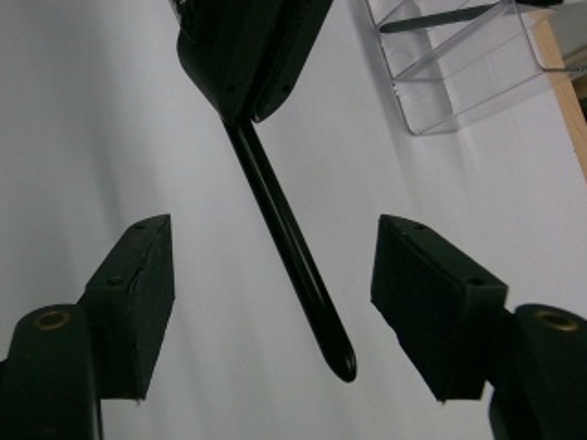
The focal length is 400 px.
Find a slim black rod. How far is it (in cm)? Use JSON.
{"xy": [336, 347], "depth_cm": 9.4}
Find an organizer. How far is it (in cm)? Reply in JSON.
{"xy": [470, 63], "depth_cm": 23.2}
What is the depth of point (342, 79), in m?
0.26
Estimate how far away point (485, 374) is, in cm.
7.0
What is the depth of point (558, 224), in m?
0.33
